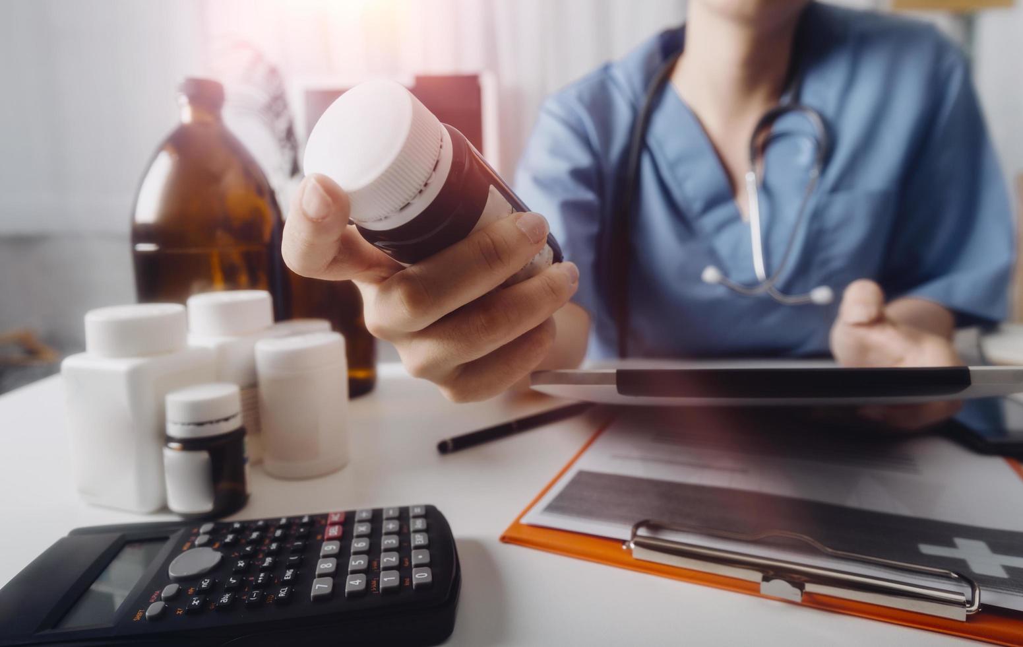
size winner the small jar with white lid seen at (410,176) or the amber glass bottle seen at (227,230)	The amber glass bottle
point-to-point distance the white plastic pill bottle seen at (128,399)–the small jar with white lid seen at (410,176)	17.3cm
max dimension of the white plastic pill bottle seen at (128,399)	8.9cm
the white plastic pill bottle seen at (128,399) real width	6.3cm
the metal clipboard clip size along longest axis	12.4cm
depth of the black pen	39.4cm
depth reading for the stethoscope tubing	55.5cm
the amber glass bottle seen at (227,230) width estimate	9.7cm
